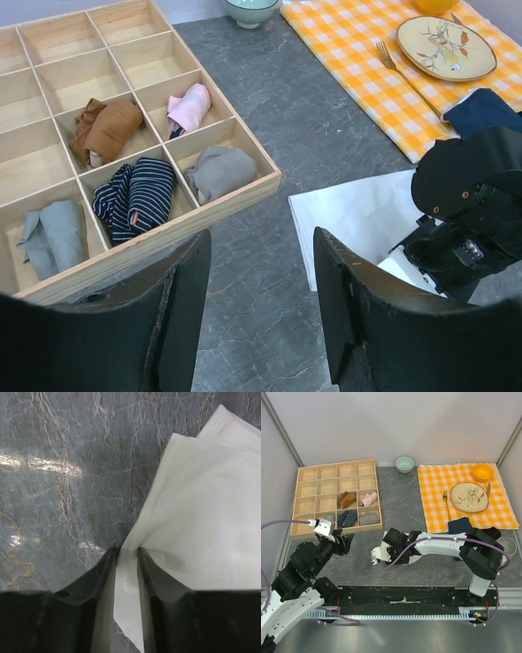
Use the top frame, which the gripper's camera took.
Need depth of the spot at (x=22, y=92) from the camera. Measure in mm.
I'd estimate 477 mm.
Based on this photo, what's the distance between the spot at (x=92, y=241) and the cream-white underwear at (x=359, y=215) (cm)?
My estimate is 34.7 cm.
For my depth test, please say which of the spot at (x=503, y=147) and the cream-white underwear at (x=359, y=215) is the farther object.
Probably the cream-white underwear at (x=359, y=215).
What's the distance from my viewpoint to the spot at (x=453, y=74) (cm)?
60.7 cm, roughly.
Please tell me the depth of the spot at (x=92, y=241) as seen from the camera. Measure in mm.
Roughly 381 mm from the viewpoint.
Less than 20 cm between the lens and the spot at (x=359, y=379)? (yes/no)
Yes.
